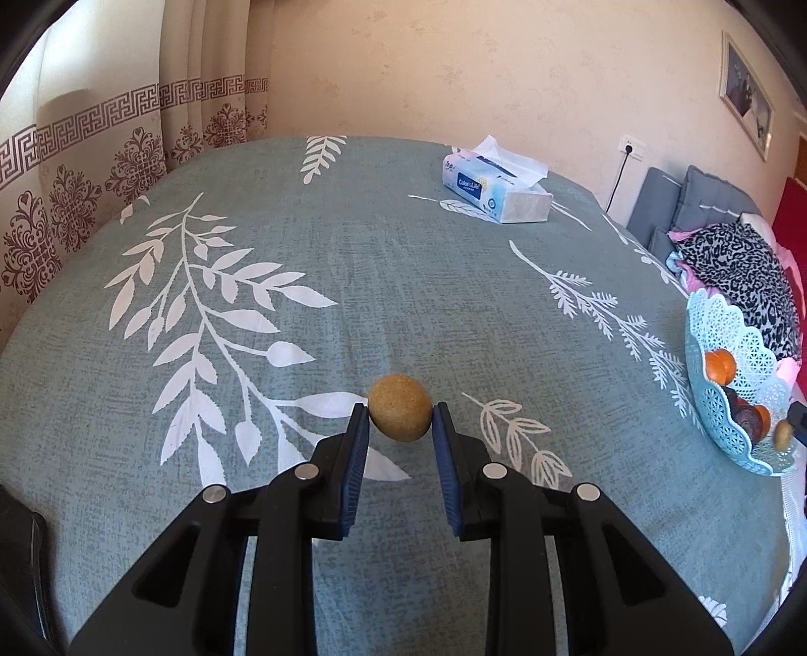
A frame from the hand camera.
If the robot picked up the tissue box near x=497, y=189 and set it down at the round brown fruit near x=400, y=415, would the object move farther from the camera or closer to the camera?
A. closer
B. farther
A. closer
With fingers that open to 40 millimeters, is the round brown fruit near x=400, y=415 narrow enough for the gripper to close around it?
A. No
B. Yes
B. Yes
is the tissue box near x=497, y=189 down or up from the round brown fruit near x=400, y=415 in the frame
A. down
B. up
B. up
